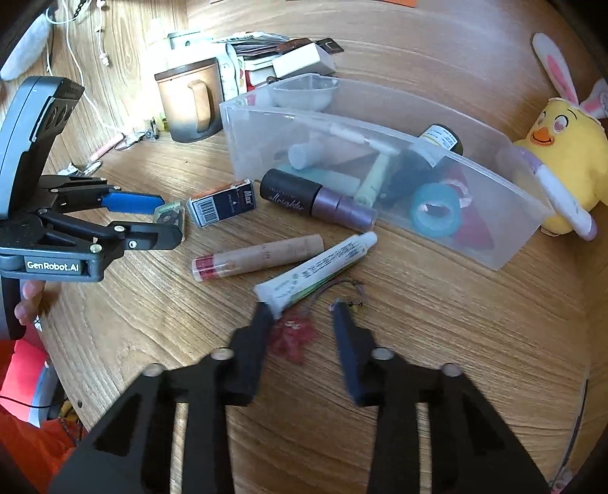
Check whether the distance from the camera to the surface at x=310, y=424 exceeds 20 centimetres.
no
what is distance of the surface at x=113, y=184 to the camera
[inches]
roughly 9 inches
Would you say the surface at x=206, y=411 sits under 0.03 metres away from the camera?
no
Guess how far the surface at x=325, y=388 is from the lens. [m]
roughly 0.10 metres
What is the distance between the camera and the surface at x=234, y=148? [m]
roughly 0.18 metres
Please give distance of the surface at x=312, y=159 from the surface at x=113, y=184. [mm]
roughly 270 millimetres
